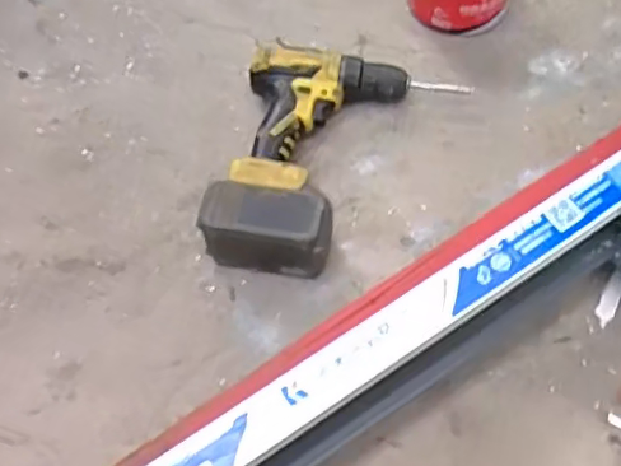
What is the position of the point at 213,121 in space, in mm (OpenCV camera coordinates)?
(-98, -112, 734)

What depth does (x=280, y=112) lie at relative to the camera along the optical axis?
688mm

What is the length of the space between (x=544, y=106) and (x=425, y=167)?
0.459 ft

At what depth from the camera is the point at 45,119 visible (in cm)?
73.9

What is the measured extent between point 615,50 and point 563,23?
6.1 centimetres

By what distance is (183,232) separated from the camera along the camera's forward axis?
27.10 inches

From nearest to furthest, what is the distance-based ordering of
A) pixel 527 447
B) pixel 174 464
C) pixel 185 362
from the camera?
pixel 174 464 → pixel 527 447 → pixel 185 362

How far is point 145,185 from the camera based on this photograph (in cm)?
70.8

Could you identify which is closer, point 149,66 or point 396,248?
point 396,248

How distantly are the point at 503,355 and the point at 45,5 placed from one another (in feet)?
1.979

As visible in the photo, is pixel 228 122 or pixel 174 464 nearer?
pixel 174 464

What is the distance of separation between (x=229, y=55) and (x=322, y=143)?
143 millimetres

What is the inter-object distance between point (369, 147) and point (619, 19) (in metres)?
0.308

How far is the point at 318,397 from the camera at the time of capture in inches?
20.38

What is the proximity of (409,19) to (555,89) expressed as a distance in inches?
6.74

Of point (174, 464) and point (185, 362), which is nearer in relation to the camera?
point (174, 464)

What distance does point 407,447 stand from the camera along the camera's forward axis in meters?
0.593

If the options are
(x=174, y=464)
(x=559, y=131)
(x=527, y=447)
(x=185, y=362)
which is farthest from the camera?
(x=559, y=131)

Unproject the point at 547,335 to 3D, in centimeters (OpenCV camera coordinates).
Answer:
(20.3, 8.8, 61.8)

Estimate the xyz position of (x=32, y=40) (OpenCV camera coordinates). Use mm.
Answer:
(-297, -206, 787)

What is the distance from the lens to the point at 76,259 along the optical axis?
0.681m

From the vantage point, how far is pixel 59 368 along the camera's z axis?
0.637m

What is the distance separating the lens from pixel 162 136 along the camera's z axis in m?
0.734
